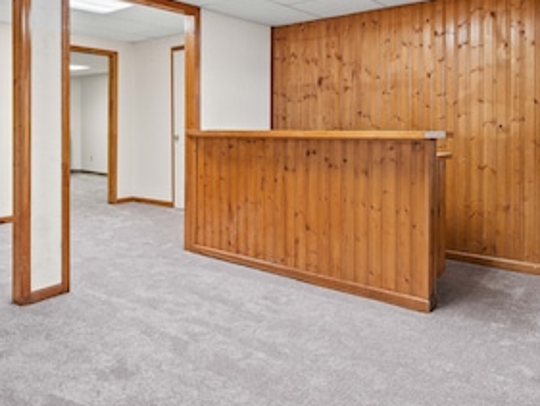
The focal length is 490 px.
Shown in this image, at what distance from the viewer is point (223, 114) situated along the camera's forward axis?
467 centimetres

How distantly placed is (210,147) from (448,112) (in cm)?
203

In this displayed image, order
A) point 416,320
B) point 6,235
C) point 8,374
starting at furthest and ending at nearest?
1. point 6,235
2. point 416,320
3. point 8,374

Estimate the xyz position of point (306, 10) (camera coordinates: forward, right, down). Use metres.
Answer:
(4.42, 0.32, -1.82)

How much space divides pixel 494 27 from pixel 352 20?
1249 mm

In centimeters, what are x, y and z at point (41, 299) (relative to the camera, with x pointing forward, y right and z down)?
(301, -145, 59)

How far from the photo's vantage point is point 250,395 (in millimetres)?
2111

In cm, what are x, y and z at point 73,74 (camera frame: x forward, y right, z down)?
(1015, -442, -290)

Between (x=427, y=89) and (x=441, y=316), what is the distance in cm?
209

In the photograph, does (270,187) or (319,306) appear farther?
(270,187)

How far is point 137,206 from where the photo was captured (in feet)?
21.1

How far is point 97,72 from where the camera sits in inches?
378

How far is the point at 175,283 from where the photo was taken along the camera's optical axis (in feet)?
11.2

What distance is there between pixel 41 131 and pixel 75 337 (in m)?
1.29

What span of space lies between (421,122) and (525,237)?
3.88 ft

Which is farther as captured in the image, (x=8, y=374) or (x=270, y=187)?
(x=270, y=187)

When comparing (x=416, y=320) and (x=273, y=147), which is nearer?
(x=416, y=320)

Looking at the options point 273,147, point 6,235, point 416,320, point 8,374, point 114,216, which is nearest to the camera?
point 8,374

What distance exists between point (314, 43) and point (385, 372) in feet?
11.4

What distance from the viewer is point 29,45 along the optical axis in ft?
9.04

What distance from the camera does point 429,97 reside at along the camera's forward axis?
4311 mm

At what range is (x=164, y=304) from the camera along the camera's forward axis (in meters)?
3.02

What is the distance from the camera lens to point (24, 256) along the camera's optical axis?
9.49 feet
